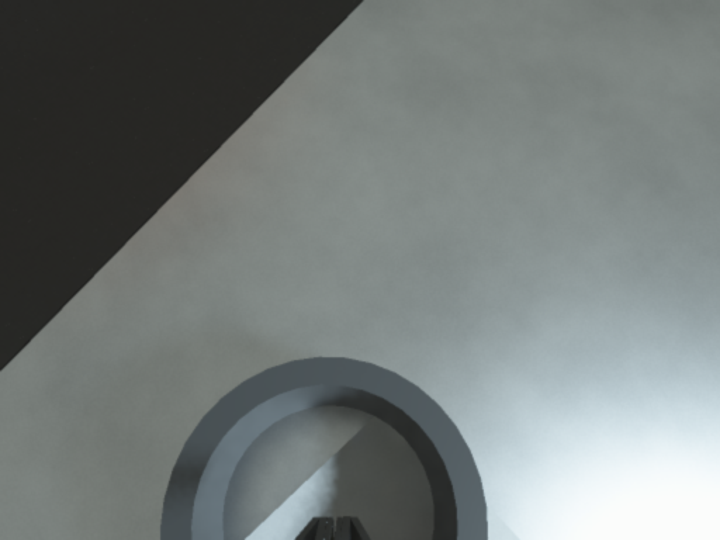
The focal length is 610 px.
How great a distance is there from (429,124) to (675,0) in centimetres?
14.6

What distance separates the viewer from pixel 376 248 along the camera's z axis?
0.257 m

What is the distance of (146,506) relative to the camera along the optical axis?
8.66 inches

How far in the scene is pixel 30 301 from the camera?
1063mm

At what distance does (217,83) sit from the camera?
1226mm

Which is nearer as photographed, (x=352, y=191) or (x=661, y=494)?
(x=661, y=494)

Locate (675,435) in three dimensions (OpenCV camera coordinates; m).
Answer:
(0.120, 0.063, 0.234)

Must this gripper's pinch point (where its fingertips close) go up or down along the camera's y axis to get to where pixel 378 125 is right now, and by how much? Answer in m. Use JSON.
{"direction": "up", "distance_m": 0.125}

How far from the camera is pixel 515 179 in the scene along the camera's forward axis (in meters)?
0.270

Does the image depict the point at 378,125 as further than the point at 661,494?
Yes

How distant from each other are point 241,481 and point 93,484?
53 millimetres

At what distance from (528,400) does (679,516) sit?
67mm

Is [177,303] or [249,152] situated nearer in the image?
[177,303]

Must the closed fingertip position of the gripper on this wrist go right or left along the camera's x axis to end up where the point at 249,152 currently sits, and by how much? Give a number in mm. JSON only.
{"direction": "left", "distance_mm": 43}

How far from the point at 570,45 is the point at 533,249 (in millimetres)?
110

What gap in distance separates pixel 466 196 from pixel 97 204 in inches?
40.00

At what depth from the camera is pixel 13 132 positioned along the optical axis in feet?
3.857

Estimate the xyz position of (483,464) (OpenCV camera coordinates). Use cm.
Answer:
(4.6, 7.2, 22.8)

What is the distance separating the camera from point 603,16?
302mm

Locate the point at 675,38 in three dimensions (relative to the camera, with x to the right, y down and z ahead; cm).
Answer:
(15.4, -11.3, 29.8)

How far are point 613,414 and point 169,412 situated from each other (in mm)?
170

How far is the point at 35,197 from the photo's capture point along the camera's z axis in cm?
113.1

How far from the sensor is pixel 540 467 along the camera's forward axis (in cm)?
22.8

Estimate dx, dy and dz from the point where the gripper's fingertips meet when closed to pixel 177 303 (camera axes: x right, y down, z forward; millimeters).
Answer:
(-67, -47, 104)

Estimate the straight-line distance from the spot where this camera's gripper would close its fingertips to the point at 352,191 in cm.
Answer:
15.5
